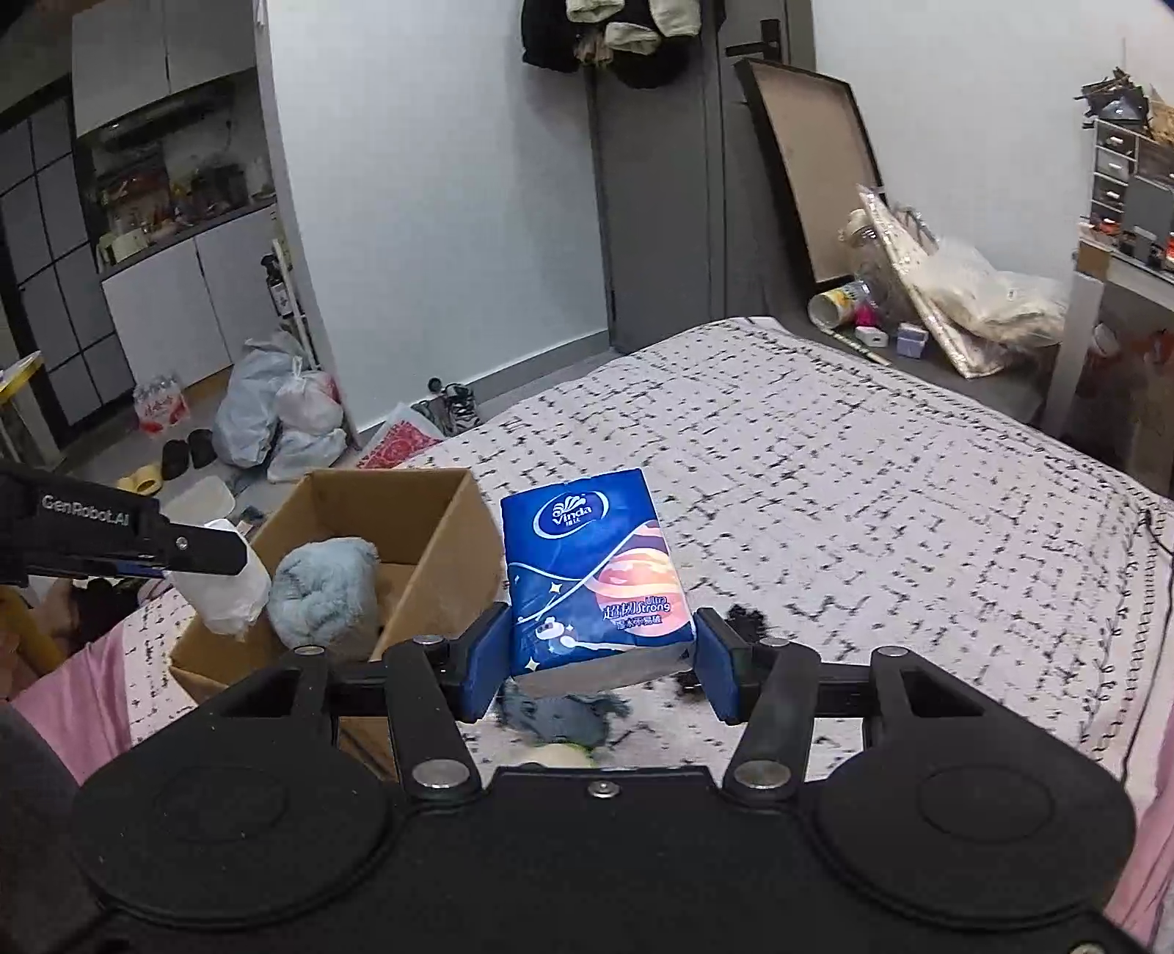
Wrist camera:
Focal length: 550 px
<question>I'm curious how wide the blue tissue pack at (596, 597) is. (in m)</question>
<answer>The width across the blue tissue pack at (596, 597) works out to 0.043 m.</answer>
